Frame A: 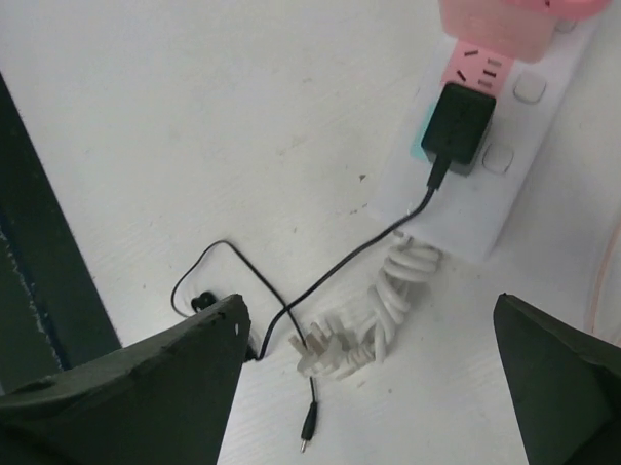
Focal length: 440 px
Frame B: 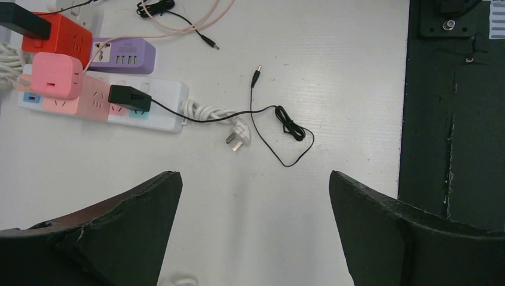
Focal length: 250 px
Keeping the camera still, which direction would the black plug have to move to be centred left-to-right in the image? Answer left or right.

Right.

